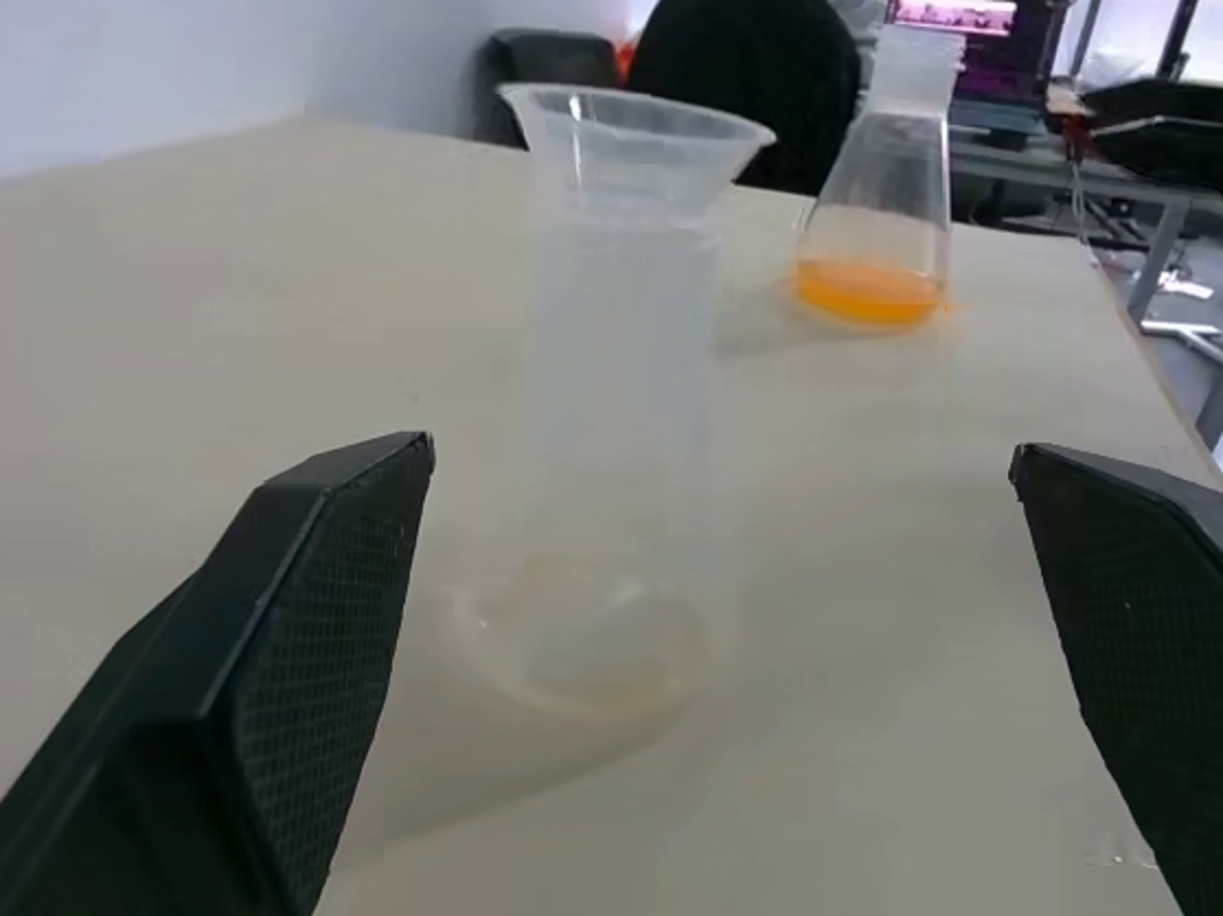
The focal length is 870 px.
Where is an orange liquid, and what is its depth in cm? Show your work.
Location: (871, 294)
Edges: (796, 283), (939, 303)
Size in the image = √((939 - 796)² + (303 - 283)²) = 144 px
True size ≈ 8.2 cm
Distance = focal length × true size / size in the image = 870 × 8.2 / 144 = 49.5 cm
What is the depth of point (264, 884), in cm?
6.3
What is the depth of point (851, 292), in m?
0.49
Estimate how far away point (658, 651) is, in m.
0.24
